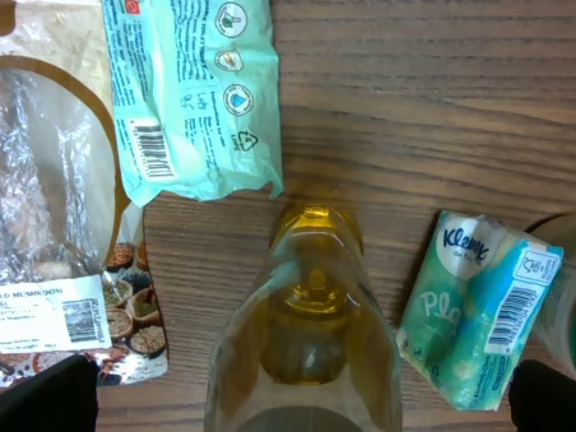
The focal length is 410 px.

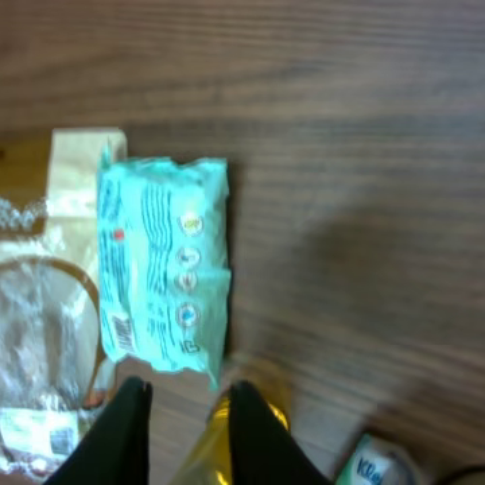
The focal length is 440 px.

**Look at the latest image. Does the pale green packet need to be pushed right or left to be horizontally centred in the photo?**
Right.

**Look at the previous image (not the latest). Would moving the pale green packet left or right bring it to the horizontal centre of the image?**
Right.

